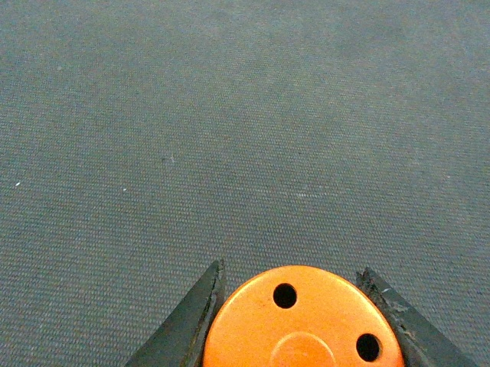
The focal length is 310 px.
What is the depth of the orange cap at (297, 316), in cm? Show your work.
Actual span ≈ 3.9 cm
Edge pixels: (217, 316), (382, 316)
Apparent span = 382 − 217 = 165 px
Depth = focal length × actual span / apparent span = 310 × 3.9 / 165 = 7.3 cm
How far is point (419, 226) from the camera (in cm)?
16.9
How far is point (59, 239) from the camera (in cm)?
16.3
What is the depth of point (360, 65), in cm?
24.2
